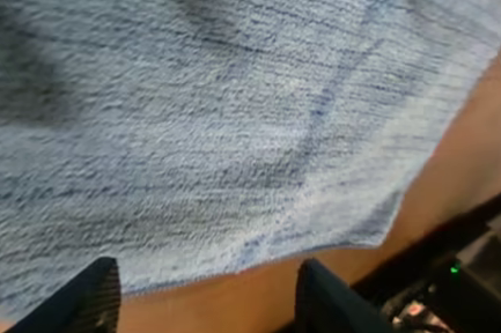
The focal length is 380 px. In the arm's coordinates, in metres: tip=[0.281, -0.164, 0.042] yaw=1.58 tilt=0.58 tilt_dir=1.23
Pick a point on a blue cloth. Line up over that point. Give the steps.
Blue cloth: pixel (184, 95)
Going straight down, the gripper lands at: (119, 159)
Error right in the picture ≈ 0.026 m
Error up in the picture ≈ 0.020 m
Picture right, in the arm's axes = (cos(yaw), sin(yaw)) = (cos(1.58), sin(1.58)) = (-0.009, 1.000)
Picture up, in the arm's axes = (-sin(yaw), cos(yaw)) = (-1.000, -0.009)
Move = error right × picture right + error up × picture up = 0.026 × (-0.009, 1.000) + 0.020 × (-1.000, -0.009) = (-0.020, 0.026) m
Goal = tip + move = (0.281, -0.164) + (-0.020, 0.026) = (0.261, -0.138) m
Distance to move = √((-0.020)² + 0.026²) = 0.033 m
Lined up to begin with (within 0.02 m)? 0.033 ≥ 0.02, so no
